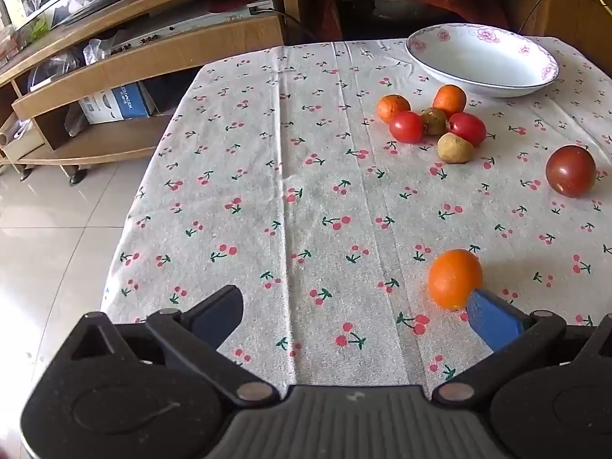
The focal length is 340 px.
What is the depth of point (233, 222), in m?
0.238
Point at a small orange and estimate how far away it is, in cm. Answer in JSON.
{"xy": [456, 273], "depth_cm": 17.6}
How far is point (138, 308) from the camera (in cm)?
19.2
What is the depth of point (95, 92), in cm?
48.1
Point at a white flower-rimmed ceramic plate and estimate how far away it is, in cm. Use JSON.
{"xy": [489, 61], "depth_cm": 38.7}
